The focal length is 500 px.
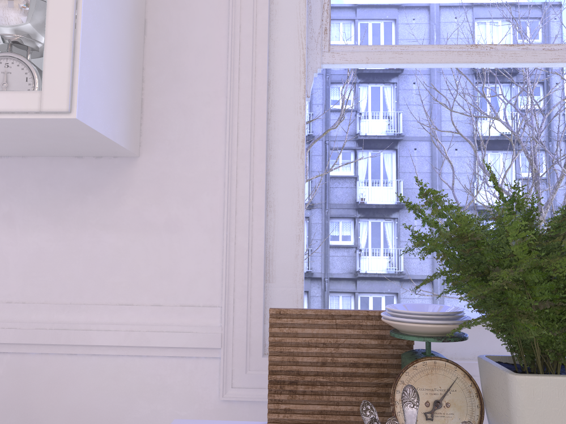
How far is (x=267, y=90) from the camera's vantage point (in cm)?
141

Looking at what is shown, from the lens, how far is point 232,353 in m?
1.33

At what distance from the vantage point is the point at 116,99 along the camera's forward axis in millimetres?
1232

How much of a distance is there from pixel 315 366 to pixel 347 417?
117 mm

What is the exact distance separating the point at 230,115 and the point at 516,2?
0.95 meters

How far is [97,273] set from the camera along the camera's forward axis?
138 centimetres

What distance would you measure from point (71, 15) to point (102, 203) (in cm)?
53

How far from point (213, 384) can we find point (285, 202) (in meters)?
0.53

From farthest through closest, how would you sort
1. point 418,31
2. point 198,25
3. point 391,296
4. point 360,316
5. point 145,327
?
point 391,296, point 418,31, point 198,25, point 145,327, point 360,316

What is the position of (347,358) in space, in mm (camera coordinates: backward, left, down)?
(-1015, -131, 295)

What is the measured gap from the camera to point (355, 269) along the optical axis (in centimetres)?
465

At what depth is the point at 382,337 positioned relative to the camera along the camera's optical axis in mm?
1024

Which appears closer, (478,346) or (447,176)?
(478,346)

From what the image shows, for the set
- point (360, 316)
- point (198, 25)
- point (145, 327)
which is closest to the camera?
point (360, 316)

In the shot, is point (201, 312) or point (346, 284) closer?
point (201, 312)

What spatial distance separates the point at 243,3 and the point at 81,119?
0.63m

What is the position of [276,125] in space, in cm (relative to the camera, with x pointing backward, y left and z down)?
(-143, 2, -25)

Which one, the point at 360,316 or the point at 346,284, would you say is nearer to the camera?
the point at 360,316

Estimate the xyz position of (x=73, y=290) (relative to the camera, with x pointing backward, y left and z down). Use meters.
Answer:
(-1.37, 0.57, 0.21)

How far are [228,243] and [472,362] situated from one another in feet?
2.33

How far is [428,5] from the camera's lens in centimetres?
155

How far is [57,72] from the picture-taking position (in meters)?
1.02

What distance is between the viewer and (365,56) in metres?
1.53
